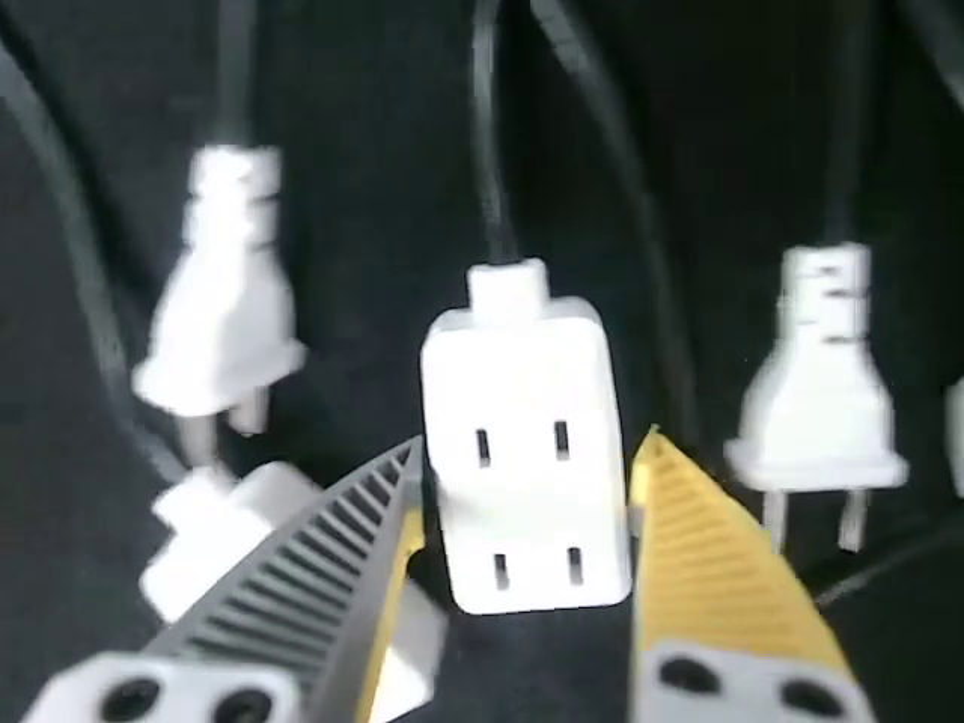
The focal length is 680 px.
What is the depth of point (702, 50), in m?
0.104
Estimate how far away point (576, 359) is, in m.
0.109
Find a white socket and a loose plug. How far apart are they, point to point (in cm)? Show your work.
White socket: at (521, 401), depth ≈ 11.0 cm
Loose plug: at (820, 407), depth ≈ 10.5 cm
Difference across the image ≈ 4.5 cm
Depth difference = 11.0 - 10.5 = 0.5 cm
Total distance = √(difference across the image² + depth difference²) = √(4.5² + 0.5²) = 4.5 cm
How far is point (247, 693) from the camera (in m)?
0.070
